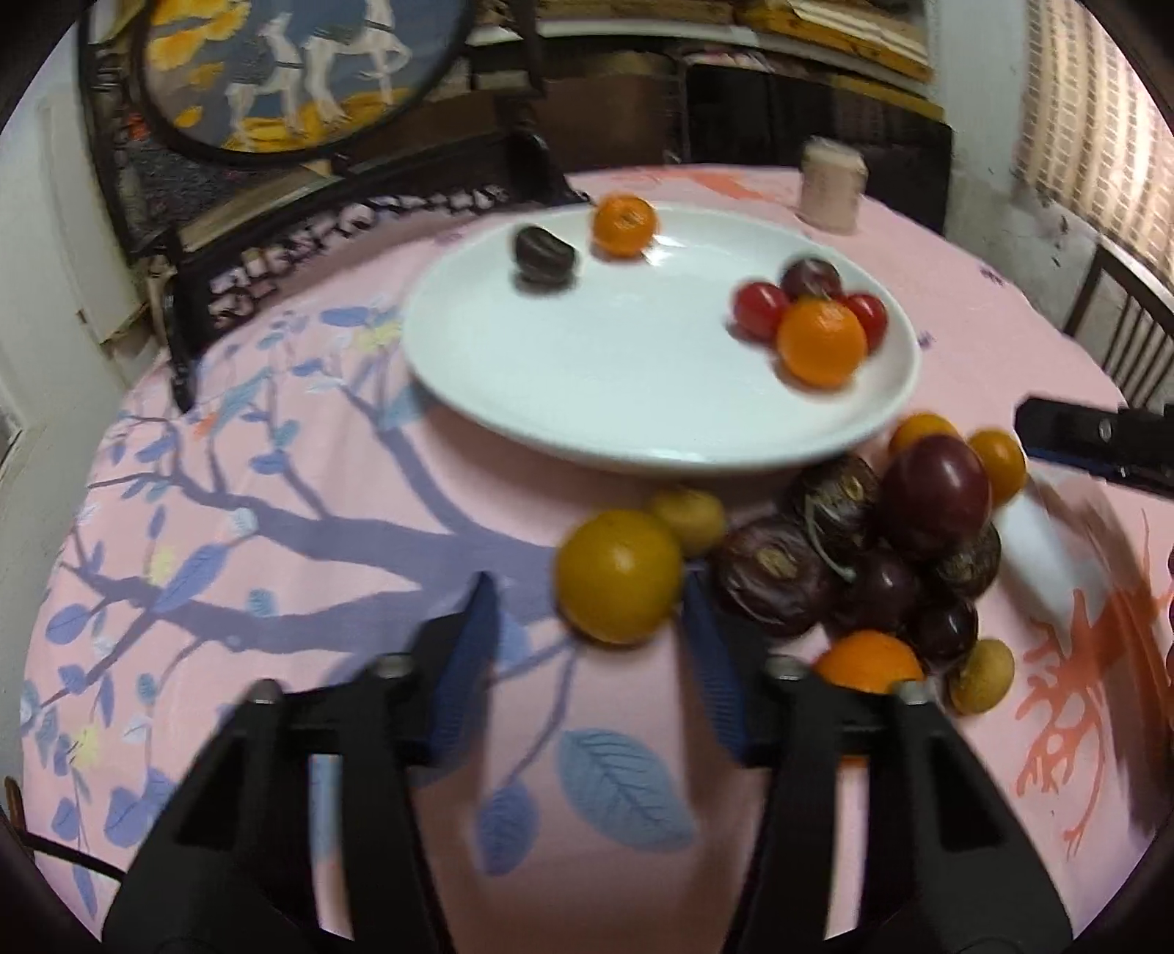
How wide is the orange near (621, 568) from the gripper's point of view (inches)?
~1.4 in.
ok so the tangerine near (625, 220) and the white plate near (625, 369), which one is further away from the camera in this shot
The tangerine.
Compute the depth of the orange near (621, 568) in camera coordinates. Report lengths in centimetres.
~11.1 cm.
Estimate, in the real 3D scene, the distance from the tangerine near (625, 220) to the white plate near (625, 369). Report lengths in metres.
~0.130 m.
